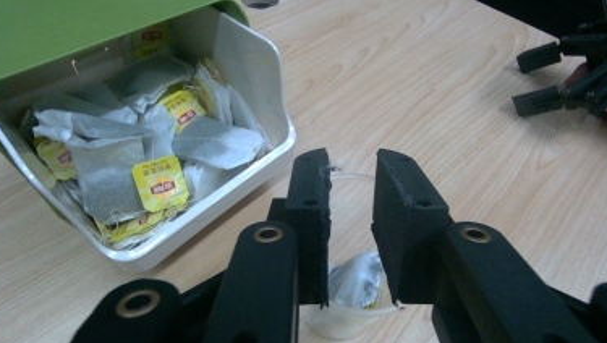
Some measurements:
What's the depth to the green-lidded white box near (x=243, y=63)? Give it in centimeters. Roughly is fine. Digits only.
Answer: 24
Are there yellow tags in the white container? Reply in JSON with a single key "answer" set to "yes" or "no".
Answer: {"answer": "yes"}
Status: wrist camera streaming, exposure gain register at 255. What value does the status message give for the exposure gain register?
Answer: The exposure gain register is at 255.
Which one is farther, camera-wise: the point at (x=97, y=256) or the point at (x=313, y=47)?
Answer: point at (x=313, y=47)
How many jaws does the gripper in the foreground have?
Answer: The gripper in the foreground has two jaws.
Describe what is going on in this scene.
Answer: A black gripper is positioned over a clear cup with a tea bag in it, on a light wood-grain surface. To the left is a white container full of tea bags with yellow tags, beneath a green top. Part of another black gripper or robot arm shows at the upper right.
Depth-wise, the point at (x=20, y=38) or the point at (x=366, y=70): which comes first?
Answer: point at (x=20, y=38)
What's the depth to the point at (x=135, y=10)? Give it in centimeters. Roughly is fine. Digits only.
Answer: 20
